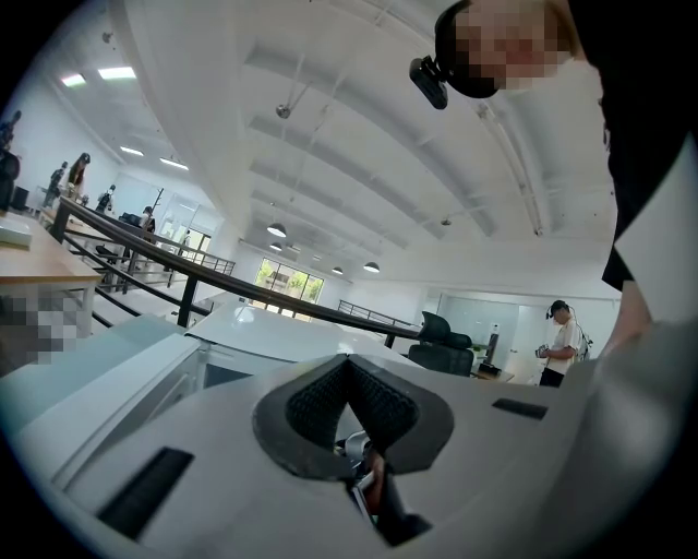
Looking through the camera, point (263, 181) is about 13 ft away.
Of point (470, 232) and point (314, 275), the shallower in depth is point (470, 232).
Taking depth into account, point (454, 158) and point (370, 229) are 10 ft apart.
